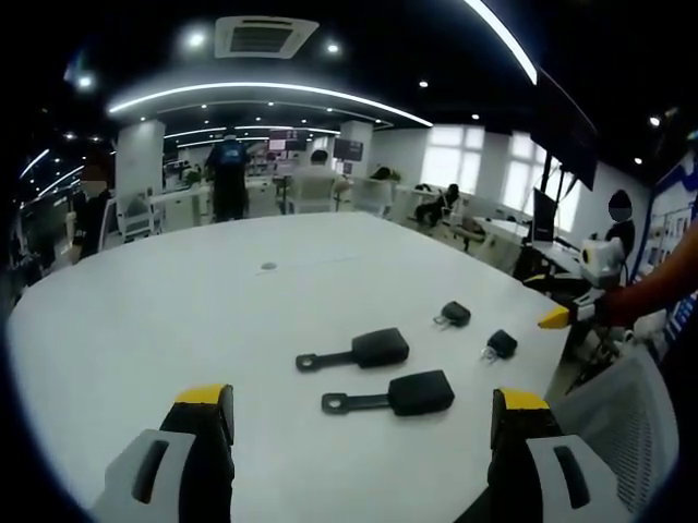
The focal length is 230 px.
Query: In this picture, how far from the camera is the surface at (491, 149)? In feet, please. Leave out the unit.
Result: 12.6
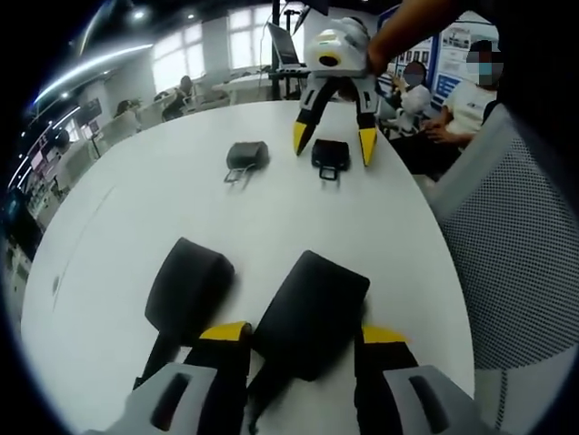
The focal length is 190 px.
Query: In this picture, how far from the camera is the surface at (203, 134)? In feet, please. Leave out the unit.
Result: 1.3
